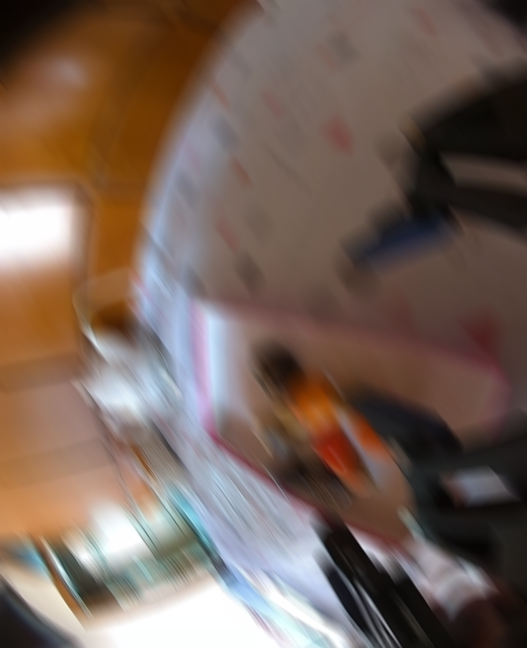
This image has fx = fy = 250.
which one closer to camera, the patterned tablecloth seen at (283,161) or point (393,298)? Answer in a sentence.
Weighing the patterned tablecloth seen at (283,161) against point (393,298) for camera distance, the nearer is point (393,298).
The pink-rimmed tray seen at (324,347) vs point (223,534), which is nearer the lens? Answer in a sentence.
Checking the pink-rimmed tray seen at (324,347) against point (223,534), the one with less depth is the pink-rimmed tray seen at (324,347).
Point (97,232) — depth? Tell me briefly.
The depth of point (97,232) is 13.2 in.
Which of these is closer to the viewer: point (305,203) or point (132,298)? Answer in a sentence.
Between point (305,203) and point (132,298), the one more in the foreground is point (305,203).
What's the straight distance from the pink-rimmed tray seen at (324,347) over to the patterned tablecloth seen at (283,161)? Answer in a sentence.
In the real scene, the pink-rimmed tray seen at (324,347) and the patterned tablecloth seen at (283,161) are separated by 7.5 in, point to point.
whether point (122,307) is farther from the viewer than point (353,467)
Yes
